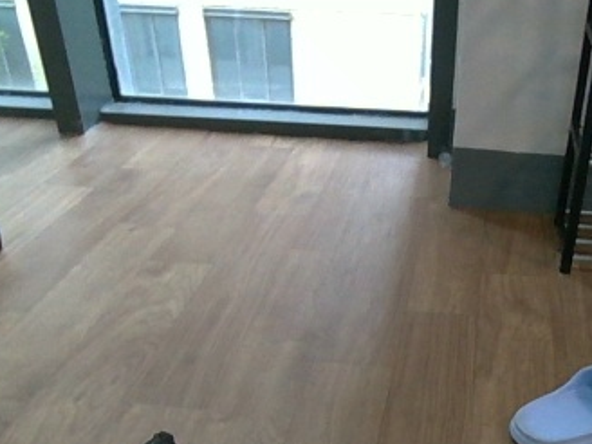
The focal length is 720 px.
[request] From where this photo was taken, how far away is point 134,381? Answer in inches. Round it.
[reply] 37 in
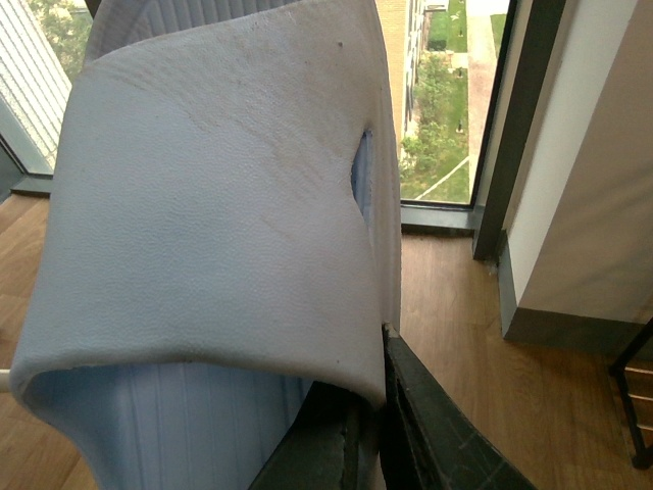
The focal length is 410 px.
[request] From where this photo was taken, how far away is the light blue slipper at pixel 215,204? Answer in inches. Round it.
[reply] 3 in
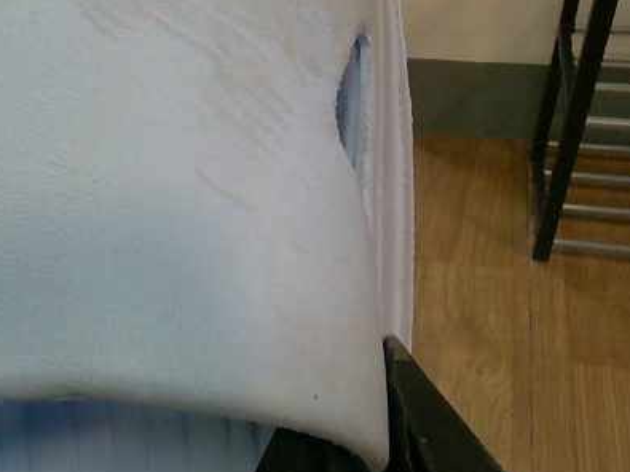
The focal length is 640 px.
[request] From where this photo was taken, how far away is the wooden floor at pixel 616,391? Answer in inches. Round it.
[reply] 23 in
